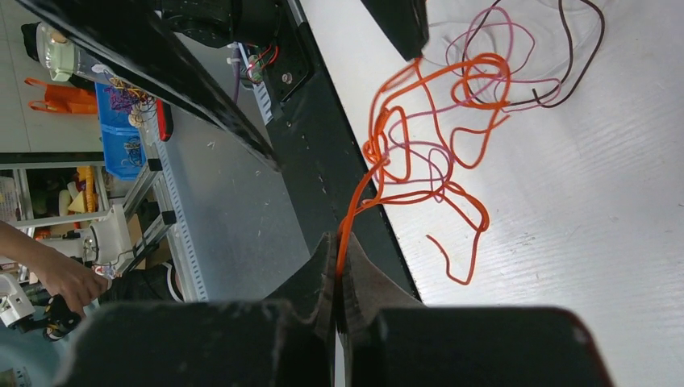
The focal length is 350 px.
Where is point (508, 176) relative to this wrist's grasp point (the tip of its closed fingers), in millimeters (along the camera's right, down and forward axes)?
(132, -34, 124)

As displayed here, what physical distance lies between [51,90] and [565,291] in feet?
9.393

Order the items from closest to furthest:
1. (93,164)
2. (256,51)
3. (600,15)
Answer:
(600,15) → (256,51) → (93,164)

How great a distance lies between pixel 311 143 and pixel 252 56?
0.157 metres

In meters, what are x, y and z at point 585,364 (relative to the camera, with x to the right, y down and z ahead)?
(0.021, 0.014, 0.030)

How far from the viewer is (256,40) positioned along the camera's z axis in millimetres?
429

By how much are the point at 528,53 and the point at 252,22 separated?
0.998 ft

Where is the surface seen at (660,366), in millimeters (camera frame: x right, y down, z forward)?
(204, 109, 223)

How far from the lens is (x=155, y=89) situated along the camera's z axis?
0.134 meters

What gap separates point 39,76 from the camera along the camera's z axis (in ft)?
7.193

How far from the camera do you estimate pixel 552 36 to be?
0.244m

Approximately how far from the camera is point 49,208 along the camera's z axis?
7.442 feet

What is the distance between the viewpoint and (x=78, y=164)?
2261mm

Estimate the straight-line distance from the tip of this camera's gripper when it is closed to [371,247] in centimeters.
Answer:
23.3

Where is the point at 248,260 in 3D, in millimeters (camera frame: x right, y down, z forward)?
(-150, 100, 550)

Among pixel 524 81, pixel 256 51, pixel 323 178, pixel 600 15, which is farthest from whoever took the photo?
pixel 256 51

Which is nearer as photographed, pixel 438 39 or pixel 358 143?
pixel 438 39

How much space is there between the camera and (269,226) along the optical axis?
0.501 metres

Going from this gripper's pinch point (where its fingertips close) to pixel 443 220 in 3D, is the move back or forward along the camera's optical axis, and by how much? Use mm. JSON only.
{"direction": "forward", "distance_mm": 166}

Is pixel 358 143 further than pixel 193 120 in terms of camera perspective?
No

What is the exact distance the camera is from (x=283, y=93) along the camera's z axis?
0.440 meters

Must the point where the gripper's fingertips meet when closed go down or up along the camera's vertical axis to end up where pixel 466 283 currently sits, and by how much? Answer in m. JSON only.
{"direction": "down", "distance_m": 0.059}

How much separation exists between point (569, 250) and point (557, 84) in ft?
0.391

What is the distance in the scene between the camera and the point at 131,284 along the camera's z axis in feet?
2.772

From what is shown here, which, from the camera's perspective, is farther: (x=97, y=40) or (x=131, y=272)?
(x=131, y=272)

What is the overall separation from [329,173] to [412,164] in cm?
11.2

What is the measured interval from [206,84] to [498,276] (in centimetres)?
26.8
